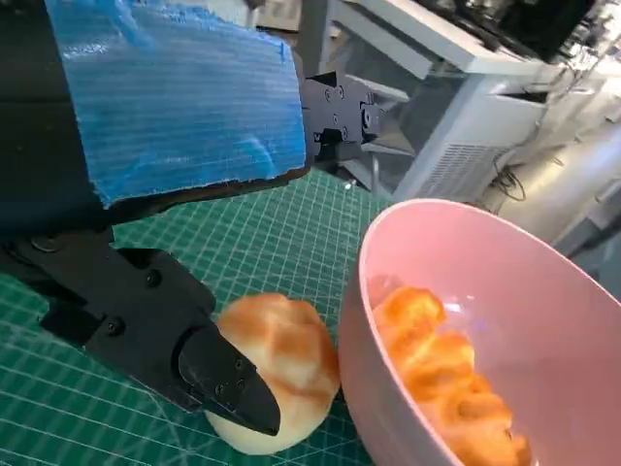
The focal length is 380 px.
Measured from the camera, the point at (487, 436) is 7.3in away.
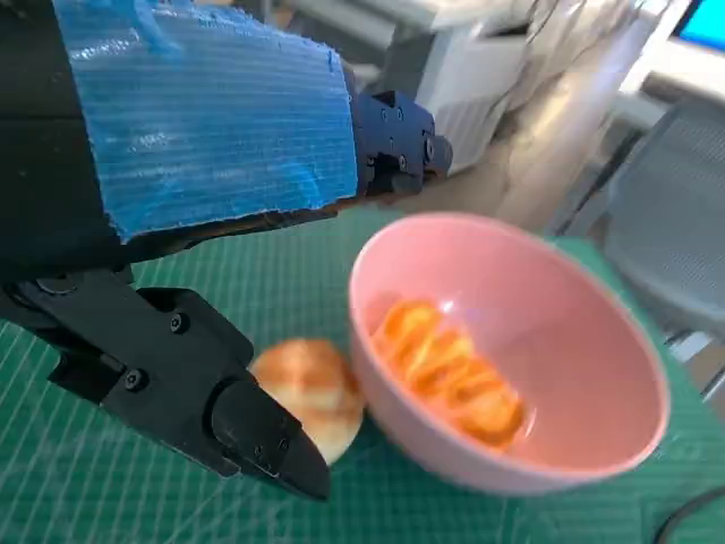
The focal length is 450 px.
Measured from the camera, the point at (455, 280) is 14.0in away.
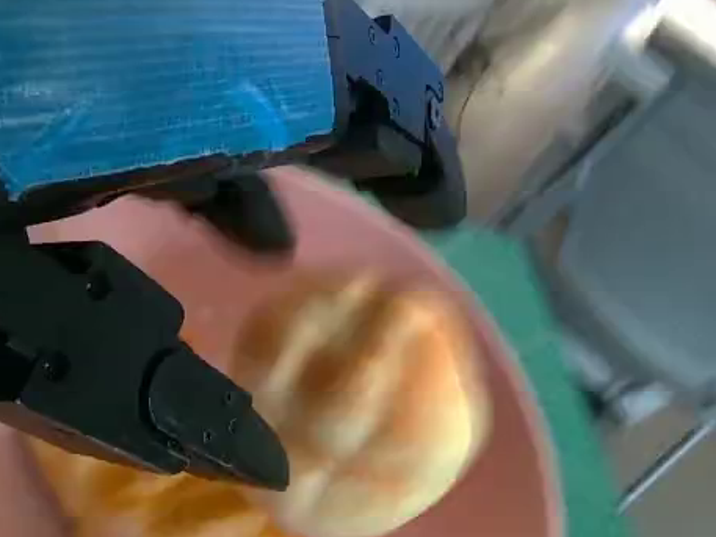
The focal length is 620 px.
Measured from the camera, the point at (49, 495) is 7.3in away.
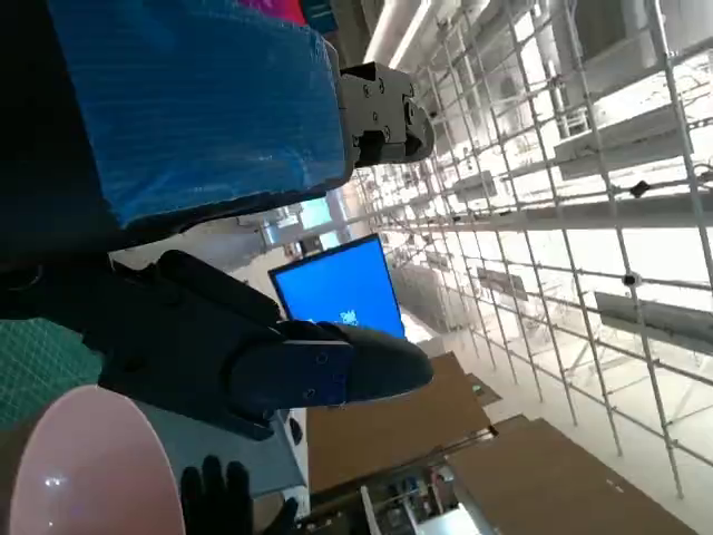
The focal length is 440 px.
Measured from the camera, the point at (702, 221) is 90.0in away.
